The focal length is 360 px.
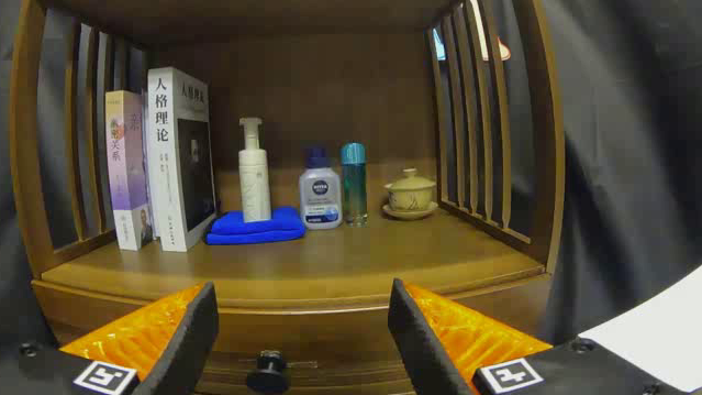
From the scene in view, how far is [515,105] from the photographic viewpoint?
1.060m

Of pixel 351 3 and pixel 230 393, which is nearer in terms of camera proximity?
pixel 230 393

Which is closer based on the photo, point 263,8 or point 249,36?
point 263,8

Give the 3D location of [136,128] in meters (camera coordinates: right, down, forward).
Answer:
(-0.284, -0.098, 0.411)

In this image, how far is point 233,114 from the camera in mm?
597

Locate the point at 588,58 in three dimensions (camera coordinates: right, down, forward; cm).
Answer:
(78.9, -46.1, 89.3)

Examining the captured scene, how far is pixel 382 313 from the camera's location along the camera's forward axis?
296 mm

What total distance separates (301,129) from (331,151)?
0.068 metres

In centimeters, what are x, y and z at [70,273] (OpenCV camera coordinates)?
(-30.3, 11.3, 30.4)

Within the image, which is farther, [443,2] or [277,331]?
[443,2]

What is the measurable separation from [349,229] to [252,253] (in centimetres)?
15.9

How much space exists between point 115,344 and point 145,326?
1.7 centimetres

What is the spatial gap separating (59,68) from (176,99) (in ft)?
2.271

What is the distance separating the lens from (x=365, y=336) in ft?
0.983

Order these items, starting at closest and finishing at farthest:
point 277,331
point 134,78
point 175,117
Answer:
point 277,331 → point 175,117 → point 134,78

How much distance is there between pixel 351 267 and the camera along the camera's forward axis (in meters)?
0.383

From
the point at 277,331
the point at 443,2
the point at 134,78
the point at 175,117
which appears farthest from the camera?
the point at 134,78

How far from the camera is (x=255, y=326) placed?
0.949 ft

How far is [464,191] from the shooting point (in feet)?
1.796

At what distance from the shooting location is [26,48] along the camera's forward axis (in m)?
0.234

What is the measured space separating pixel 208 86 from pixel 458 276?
0.541m

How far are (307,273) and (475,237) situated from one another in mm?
225

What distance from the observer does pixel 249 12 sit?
44.2 centimetres
